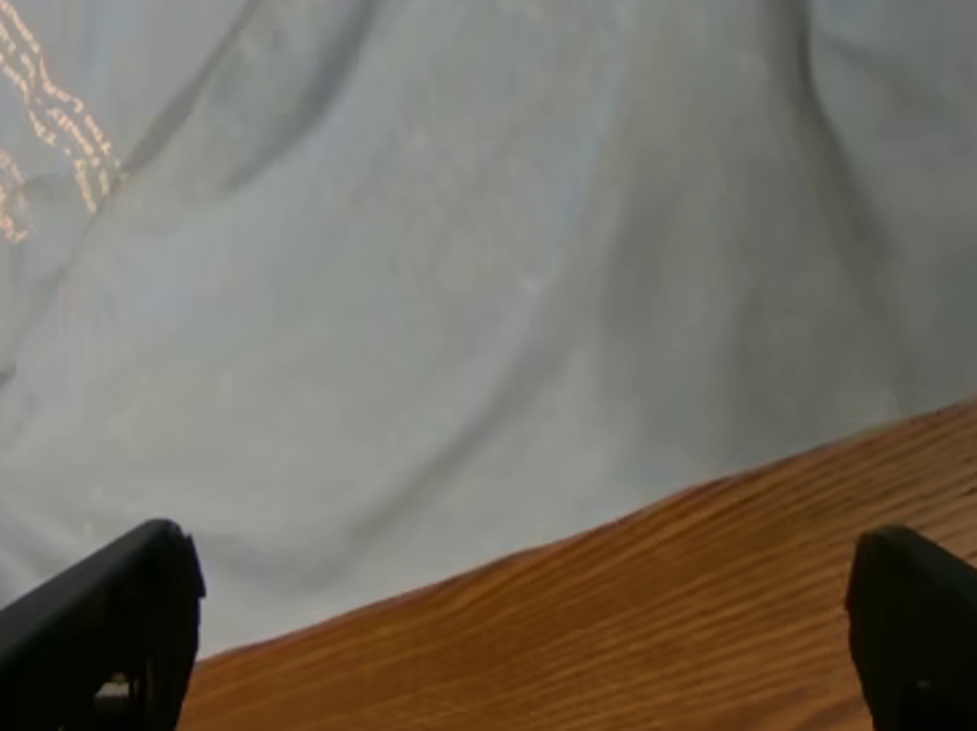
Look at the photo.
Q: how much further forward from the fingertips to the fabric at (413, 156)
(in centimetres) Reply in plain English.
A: The fabric at (413, 156) lies ahead of the gripper tips, along the gripper axis, by 11.1 cm.
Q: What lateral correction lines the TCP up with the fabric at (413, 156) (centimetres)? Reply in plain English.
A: Lining my fingers up with the fabric at (413, 156) takes a sideways move of 2.5 cm to the left.
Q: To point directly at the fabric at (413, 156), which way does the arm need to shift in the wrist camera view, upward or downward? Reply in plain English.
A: To be aimed dead at the fabric at (413, 156), I should move in my camera view up.
